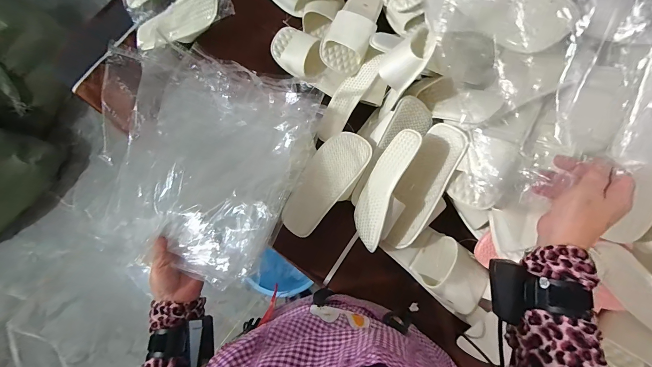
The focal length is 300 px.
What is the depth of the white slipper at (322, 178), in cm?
57.9
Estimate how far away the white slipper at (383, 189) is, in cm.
54.6
